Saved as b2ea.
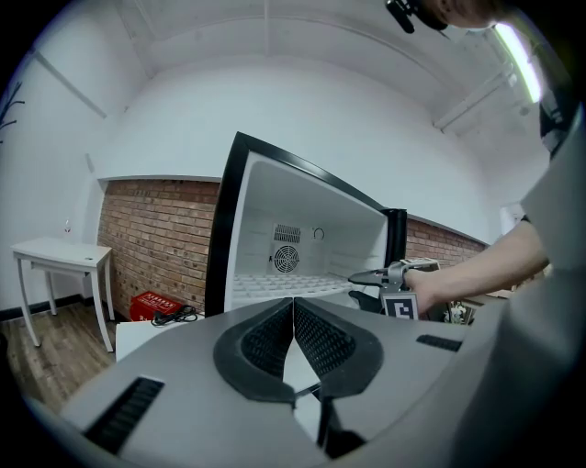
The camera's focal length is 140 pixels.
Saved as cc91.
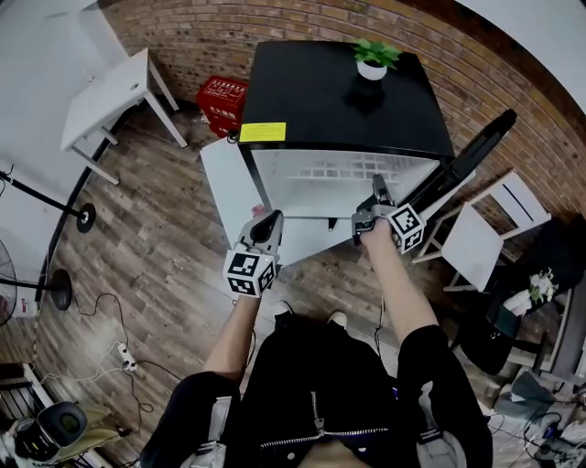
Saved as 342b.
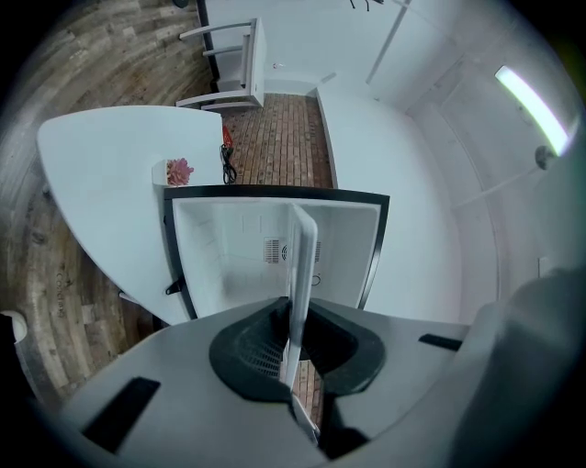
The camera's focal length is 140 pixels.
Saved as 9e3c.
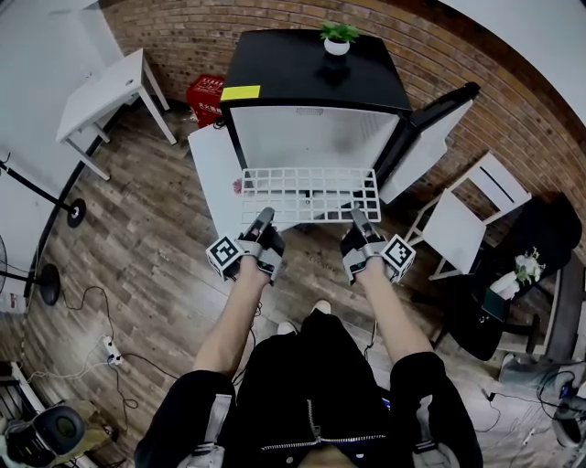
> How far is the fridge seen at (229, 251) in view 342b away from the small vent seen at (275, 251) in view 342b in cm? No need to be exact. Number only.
16
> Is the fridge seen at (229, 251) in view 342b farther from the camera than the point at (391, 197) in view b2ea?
No
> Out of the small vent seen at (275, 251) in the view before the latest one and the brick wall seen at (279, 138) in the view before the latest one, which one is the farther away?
brick wall
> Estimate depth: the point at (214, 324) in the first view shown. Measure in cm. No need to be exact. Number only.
7
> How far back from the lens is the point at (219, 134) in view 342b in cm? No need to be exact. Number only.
45
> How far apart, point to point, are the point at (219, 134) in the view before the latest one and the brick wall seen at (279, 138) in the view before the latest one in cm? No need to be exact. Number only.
92
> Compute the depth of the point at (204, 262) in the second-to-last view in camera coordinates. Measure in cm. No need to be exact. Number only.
33
